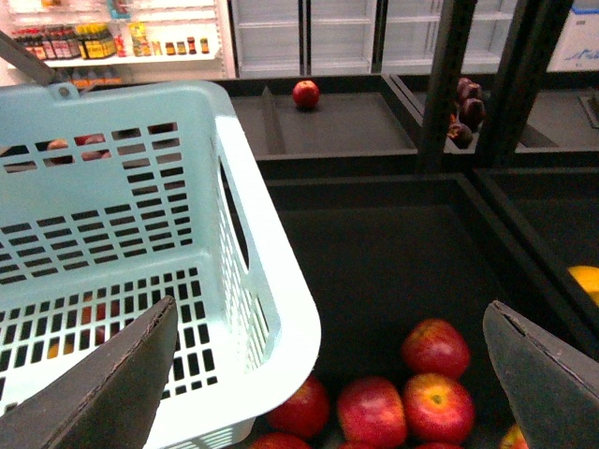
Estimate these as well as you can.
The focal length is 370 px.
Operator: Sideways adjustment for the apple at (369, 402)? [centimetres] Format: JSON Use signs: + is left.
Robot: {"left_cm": -6.6}
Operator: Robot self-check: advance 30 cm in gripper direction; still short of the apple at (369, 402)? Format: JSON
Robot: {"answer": false}
